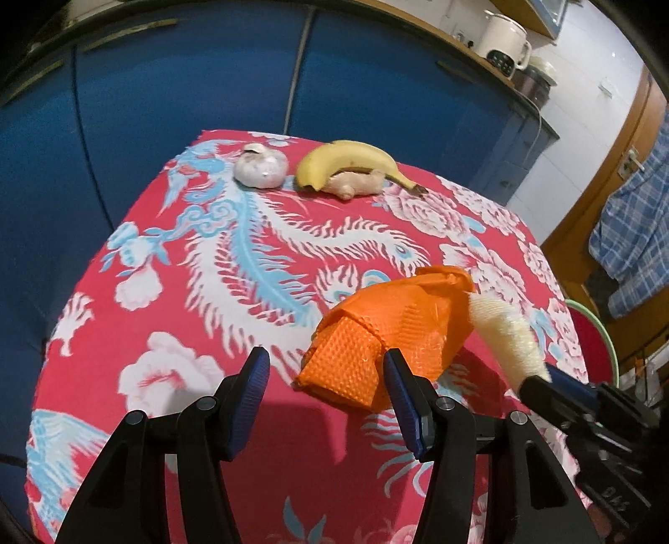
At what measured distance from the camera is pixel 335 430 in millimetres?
128

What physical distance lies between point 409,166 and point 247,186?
250 millimetres

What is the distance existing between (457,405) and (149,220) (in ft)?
0.83

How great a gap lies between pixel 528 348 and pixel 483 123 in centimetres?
78.9

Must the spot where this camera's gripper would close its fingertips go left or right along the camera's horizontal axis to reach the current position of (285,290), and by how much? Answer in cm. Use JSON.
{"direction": "left", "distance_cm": 3.0}

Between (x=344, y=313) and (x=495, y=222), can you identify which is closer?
(x=344, y=313)

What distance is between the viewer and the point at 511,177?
0.90m

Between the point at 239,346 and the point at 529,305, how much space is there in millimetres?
300

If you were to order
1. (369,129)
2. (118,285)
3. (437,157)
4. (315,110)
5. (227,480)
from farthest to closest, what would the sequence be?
(437,157) → (369,129) → (315,110) → (118,285) → (227,480)

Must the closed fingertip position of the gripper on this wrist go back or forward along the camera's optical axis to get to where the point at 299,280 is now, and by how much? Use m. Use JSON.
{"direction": "forward", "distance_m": 0.053}

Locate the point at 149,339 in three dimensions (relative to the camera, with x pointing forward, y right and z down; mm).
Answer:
(131, -112, 33)

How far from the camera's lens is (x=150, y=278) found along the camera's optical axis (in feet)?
0.51

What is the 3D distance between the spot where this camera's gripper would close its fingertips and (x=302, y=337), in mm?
32

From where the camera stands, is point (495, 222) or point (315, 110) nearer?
point (495, 222)

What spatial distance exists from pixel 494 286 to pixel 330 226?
18.2 cm

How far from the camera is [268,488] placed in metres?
0.10

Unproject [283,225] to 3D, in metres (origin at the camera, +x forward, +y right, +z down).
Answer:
(0.213, -0.039, -0.051)

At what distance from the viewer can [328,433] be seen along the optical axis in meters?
0.13

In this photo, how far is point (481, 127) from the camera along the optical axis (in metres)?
0.58

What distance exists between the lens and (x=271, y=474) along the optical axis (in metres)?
0.11

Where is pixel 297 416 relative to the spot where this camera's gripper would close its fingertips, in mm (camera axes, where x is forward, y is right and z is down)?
(-2, -17, 37)

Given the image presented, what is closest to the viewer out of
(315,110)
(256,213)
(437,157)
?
(256,213)

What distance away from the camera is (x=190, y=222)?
0.19 meters

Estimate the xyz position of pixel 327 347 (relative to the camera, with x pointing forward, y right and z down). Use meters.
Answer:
(0.118, -0.001, 0.029)

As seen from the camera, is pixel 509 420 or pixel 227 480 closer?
pixel 509 420

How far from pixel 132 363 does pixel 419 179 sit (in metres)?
0.38

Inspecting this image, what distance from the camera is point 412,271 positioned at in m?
0.21
